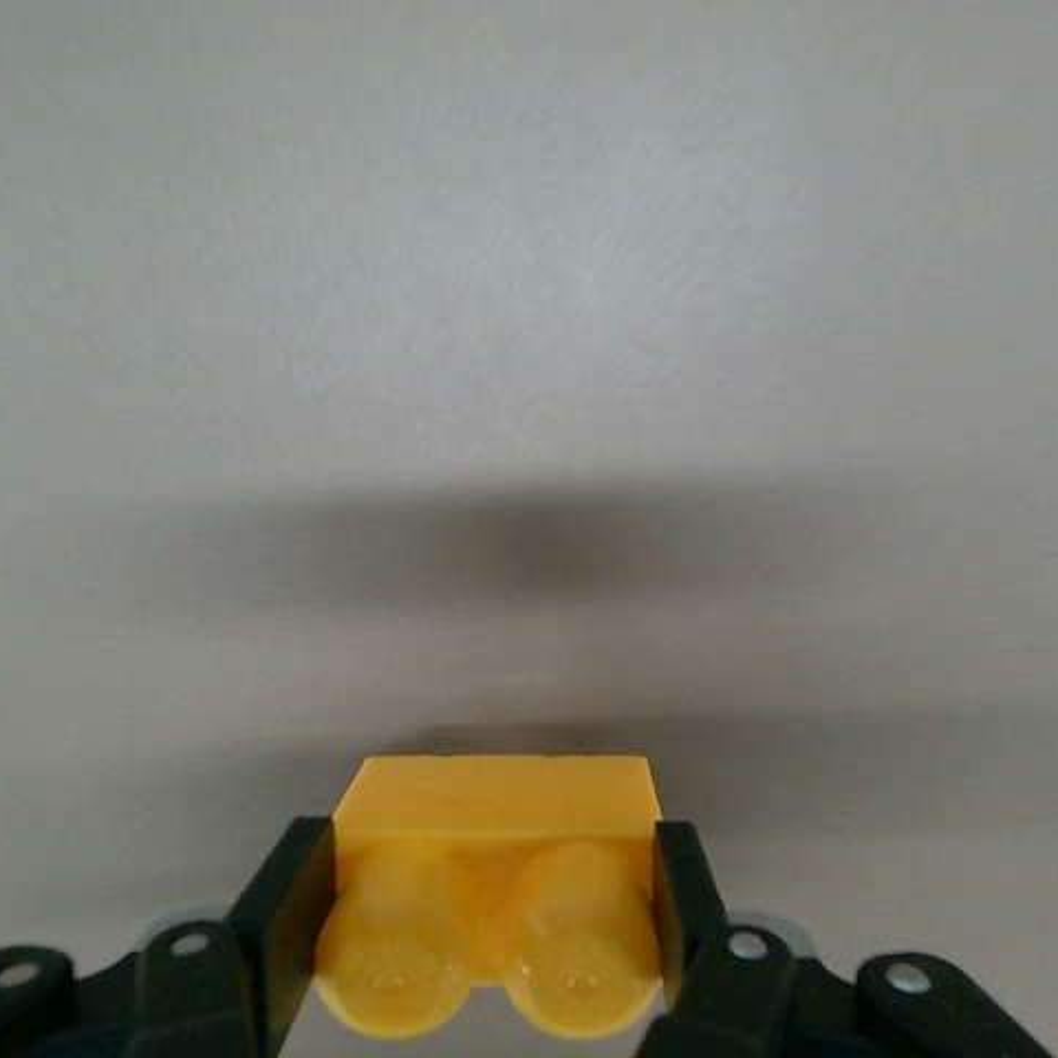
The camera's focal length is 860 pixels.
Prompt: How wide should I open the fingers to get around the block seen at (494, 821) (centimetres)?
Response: About 5.1 centimetres.

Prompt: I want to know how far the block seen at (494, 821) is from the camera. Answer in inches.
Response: It's about 5.9 inches away.

